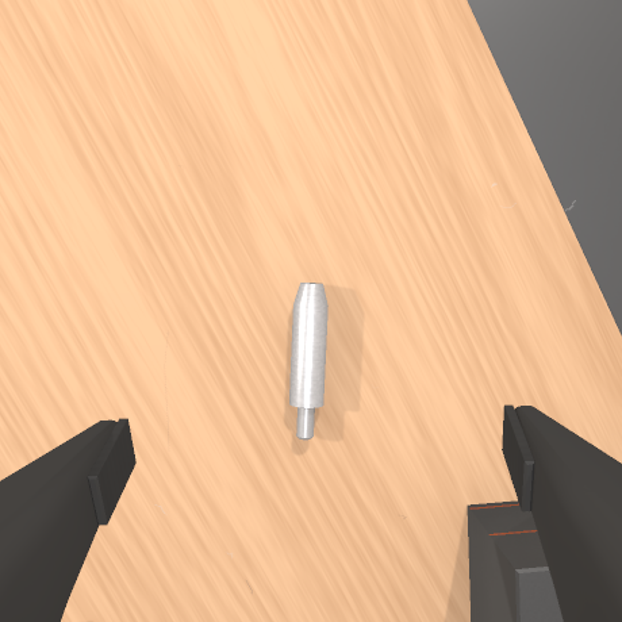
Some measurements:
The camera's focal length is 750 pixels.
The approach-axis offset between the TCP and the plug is 7.3 cm.
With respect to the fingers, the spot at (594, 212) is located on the right.
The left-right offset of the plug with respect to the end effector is 0.6 cm to the left.
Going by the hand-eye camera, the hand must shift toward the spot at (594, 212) up.
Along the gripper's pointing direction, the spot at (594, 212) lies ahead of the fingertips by 10.7 cm.
